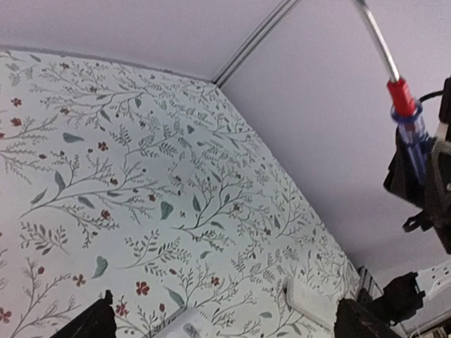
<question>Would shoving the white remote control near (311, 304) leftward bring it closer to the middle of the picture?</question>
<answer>yes</answer>
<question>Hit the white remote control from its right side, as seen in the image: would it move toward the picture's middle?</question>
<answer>yes</answer>
